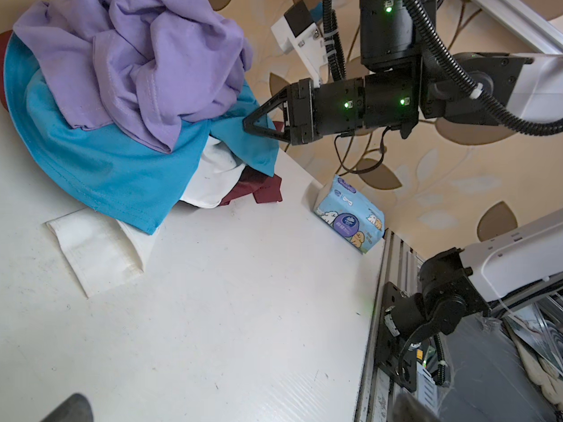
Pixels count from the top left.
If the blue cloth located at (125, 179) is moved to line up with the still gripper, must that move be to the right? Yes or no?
Yes.
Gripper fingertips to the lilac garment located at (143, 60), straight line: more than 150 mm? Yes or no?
Yes.
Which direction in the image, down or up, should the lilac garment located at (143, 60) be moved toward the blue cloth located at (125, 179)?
down
